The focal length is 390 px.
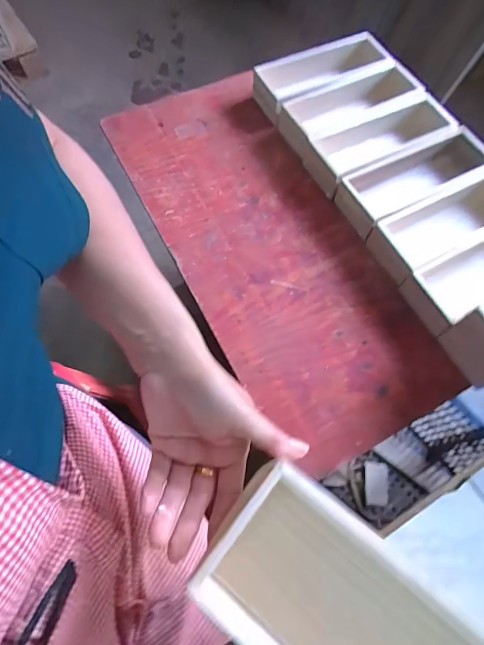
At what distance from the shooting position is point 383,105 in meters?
0.765

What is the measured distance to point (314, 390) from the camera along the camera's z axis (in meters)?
0.605

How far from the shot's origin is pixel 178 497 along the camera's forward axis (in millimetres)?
305

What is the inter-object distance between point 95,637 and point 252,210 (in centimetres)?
64.3

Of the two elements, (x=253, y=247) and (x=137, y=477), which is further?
(x=253, y=247)

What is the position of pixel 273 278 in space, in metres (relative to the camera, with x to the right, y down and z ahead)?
(0.055, -0.077, 0.677)

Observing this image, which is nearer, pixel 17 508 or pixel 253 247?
pixel 17 508

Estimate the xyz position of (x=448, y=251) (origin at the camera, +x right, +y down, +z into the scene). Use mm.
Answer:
(347, -120, 656)

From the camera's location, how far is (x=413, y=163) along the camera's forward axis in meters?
0.748

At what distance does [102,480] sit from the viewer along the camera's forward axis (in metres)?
0.346

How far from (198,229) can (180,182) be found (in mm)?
120

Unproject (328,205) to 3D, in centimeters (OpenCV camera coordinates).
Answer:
(16.9, -22.8, 76.2)

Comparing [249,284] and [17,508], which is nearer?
[17,508]

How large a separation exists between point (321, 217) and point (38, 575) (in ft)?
2.220

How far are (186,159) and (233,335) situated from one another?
387mm

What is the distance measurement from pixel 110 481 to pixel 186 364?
150 mm

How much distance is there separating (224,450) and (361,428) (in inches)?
12.28

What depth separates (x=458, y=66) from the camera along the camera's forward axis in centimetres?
149.4

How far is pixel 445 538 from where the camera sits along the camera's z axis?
316 mm

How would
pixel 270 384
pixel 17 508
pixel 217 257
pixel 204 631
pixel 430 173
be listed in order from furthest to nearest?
pixel 430 173 > pixel 217 257 > pixel 270 384 > pixel 204 631 > pixel 17 508

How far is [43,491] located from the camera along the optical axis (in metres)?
0.173

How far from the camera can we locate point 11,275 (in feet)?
0.625

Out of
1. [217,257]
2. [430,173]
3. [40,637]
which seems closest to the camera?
[40,637]
